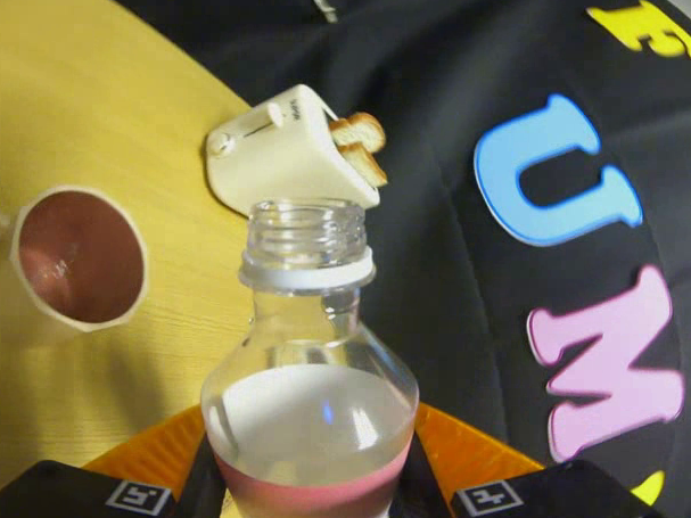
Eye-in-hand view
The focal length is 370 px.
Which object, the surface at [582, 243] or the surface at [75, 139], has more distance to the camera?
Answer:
surface at [582, 243]
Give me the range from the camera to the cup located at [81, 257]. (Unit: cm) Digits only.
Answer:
19.4
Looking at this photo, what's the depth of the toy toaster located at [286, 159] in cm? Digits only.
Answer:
38.8
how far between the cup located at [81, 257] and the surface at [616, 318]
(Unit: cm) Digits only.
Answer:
73.5
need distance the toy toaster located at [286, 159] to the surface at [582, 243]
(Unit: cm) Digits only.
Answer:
53.3
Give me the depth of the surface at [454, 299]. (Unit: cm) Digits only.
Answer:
64.7
